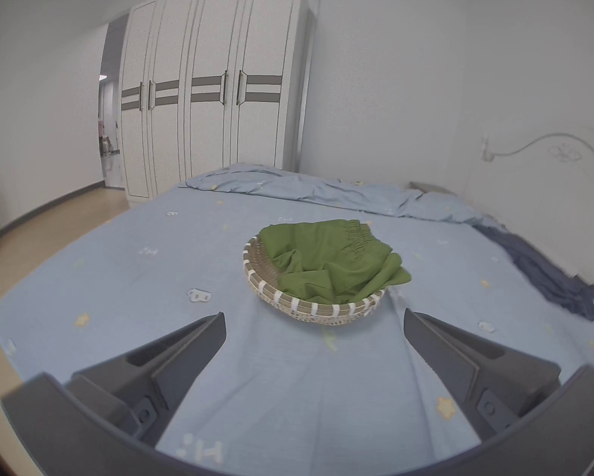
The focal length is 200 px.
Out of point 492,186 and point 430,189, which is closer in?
Point 492,186.
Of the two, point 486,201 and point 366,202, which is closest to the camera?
Point 366,202.
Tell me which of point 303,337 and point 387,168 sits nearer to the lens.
Point 303,337.
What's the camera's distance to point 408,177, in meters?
1.72 m.
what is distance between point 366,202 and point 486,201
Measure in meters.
1.07 m.
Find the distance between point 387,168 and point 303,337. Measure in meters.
1.85 m.
